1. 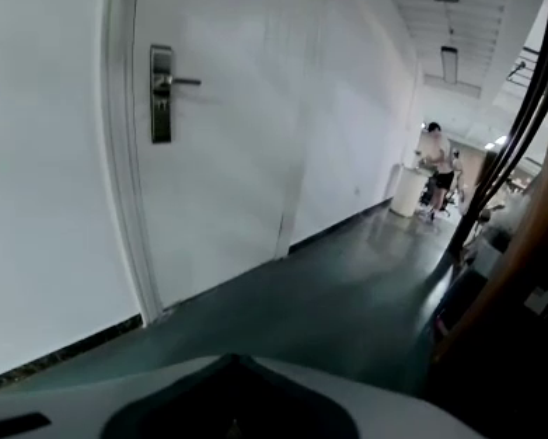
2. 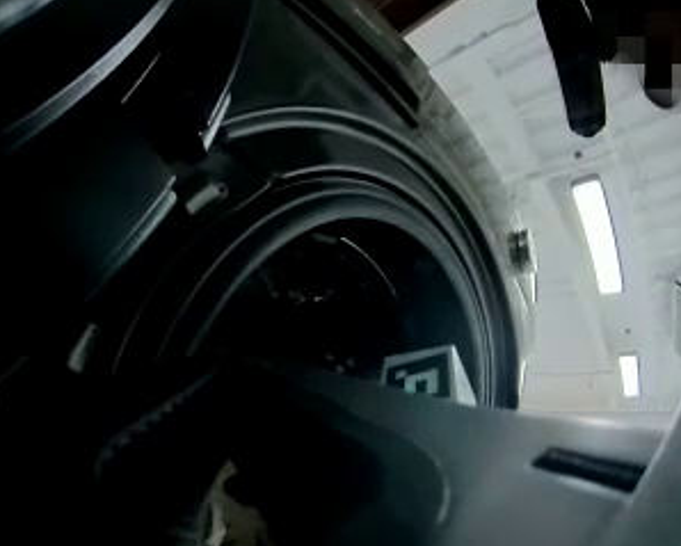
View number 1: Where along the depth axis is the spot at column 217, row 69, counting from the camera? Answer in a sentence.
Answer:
It's about 29 inches away.
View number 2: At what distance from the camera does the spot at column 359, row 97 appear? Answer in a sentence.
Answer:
The depth is 11 inches.
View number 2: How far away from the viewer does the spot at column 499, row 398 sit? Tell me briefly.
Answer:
Around 18 inches.
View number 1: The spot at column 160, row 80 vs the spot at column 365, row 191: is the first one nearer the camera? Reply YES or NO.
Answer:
YES
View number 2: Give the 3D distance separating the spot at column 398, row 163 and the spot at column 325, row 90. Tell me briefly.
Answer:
Around 4 inches.
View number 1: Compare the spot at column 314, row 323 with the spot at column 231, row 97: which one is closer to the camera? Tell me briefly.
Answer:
Looks like the spot at column 231, row 97.
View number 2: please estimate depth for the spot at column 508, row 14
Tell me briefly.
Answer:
58 inches.
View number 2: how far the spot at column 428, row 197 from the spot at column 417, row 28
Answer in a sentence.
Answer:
It comes to 72 inches.
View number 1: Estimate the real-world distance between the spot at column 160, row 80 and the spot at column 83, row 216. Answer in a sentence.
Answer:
I get 21 inches.
